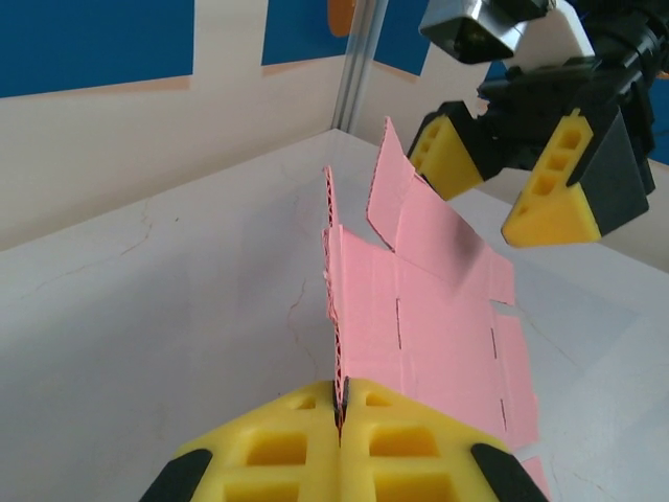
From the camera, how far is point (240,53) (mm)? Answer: 521 mm
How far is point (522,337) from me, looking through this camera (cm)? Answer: 32.2 cm
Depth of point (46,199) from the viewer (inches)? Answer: 15.2 in
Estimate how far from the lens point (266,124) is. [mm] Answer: 634 mm
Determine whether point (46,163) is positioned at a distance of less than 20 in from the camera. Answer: yes
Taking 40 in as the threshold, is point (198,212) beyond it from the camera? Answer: no
